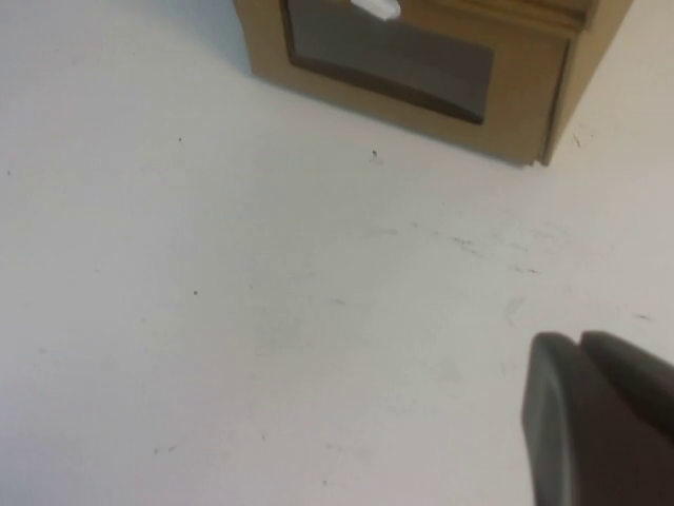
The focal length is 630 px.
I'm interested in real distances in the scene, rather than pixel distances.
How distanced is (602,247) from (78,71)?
21.73 inches

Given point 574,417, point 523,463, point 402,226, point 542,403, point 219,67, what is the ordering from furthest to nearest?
1. point 219,67
2. point 402,226
3. point 523,463
4. point 542,403
5. point 574,417

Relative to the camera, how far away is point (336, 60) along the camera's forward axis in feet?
1.817

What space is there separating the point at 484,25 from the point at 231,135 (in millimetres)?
276

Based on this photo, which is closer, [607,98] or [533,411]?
[533,411]

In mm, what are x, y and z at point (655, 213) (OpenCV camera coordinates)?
(262, -38, 515)

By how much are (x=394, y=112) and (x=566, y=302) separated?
0.219 metres

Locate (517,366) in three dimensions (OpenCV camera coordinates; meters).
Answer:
(0.140, 0.079, 0.473)

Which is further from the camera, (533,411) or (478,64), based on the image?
(478,64)

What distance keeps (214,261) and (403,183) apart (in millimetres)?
180

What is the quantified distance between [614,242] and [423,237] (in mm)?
149

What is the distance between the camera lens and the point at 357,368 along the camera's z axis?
49.0 centimetres

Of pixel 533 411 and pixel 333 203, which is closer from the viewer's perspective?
pixel 533 411

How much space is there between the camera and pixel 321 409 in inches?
18.86

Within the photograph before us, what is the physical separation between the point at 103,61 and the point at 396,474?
52.4 cm

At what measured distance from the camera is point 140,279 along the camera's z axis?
0.555m

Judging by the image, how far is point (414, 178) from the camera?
1.852 ft

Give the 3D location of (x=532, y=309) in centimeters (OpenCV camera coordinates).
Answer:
(15.7, 3.8, 49.2)

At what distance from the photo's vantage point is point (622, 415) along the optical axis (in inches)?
3.30

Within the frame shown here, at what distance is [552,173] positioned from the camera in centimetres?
54.6

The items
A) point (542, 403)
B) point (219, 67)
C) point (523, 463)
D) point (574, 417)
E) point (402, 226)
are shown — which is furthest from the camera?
point (219, 67)

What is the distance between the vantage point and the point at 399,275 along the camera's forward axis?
522 mm

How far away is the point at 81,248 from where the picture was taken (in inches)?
22.79
